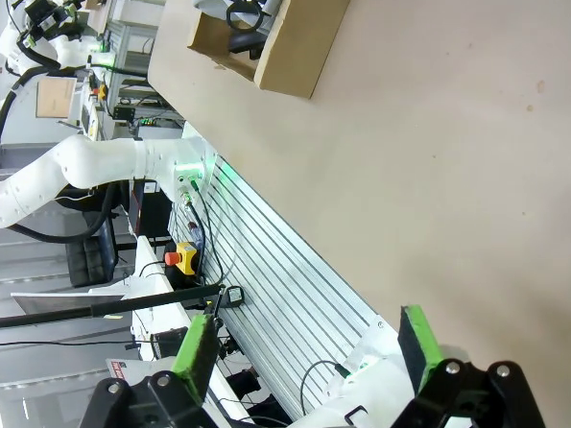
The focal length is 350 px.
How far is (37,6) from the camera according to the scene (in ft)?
1.614

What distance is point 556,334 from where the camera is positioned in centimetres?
22.1

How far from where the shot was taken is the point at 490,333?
0.271 metres

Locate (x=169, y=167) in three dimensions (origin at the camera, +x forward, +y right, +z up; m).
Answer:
(0.888, -0.310, 0.125)

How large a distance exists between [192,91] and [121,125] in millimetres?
1893

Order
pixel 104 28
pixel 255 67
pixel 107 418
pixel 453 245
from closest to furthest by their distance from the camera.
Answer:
pixel 107 418 → pixel 453 245 → pixel 255 67 → pixel 104 28

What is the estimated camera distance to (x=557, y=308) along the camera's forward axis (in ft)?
0.730

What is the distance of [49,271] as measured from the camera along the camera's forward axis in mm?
3344

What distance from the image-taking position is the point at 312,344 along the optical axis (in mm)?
654

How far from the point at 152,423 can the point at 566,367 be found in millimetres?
318

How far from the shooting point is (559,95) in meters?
0.211

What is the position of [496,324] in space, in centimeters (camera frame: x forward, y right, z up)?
(26.7, 19.4, -10.1)

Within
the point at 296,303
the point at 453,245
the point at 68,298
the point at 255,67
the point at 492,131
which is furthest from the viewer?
the point at 68,298

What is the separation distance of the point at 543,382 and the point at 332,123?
365mm

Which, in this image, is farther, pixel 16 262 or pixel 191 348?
pixel 16 262

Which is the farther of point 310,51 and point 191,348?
point 310,51

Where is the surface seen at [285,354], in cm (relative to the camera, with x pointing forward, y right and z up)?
(72.9, -0.1, -31.2)

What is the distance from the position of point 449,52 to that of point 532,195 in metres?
0.155

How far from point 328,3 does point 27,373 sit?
3620 mm

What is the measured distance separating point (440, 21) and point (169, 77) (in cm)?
70.3

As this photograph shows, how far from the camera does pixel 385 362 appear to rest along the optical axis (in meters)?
0.487

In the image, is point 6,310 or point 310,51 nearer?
point 310,51

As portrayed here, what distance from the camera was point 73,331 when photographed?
8.828ft
